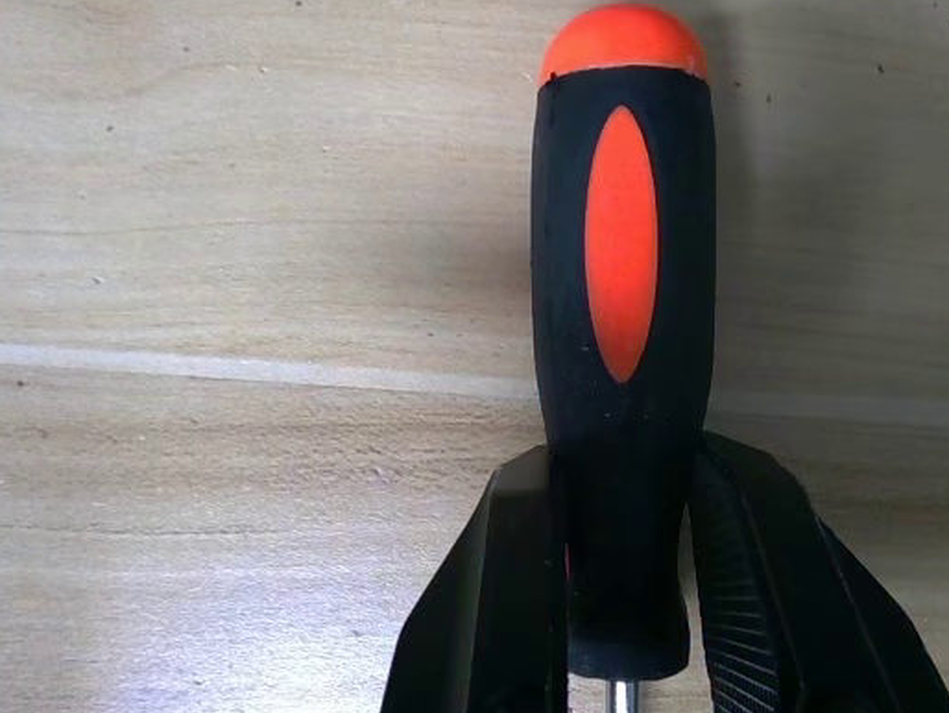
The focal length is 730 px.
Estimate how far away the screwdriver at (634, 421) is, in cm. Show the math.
Actual span ≈ 2.0 cm
Edge pixels: (545, 421), (702, 421)
Apparent span = 702 - 545 = 157 px
Depth = focal length · actual span / apparent span = 730 · 2.0 / 157 = 9.3 cm
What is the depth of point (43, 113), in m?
0.11
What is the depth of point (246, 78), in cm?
11.3
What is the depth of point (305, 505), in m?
0.12
